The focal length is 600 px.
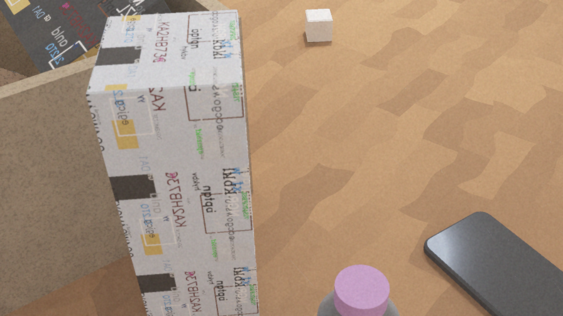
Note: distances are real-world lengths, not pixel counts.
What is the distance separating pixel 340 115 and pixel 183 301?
0.305 metres

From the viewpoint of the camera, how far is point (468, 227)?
0.482 m

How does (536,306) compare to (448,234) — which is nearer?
(536,306)

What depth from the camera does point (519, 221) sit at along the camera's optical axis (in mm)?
497

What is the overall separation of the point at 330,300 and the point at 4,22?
46.4cm

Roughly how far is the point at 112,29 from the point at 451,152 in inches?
14.23

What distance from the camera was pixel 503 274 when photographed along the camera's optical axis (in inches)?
17.54

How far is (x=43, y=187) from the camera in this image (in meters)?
0.397

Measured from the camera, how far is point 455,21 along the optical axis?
76.1 centimetres

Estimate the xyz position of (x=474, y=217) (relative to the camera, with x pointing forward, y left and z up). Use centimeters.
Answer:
(49.0, -15.7, -4.9)

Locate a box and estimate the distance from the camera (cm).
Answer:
(179, 158), 29.3 cm

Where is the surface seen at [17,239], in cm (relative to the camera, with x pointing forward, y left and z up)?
(40.8, 17.9, -5.5)

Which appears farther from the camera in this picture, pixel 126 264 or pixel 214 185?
pixel 126 264

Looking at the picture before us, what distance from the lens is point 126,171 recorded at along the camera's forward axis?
0.970 feet

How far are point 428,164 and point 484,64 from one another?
196mm

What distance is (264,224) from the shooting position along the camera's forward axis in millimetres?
500

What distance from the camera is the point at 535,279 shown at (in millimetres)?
442

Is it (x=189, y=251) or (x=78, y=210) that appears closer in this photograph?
(x=189, y=251)

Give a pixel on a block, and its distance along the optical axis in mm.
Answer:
[318,25], 711 mm
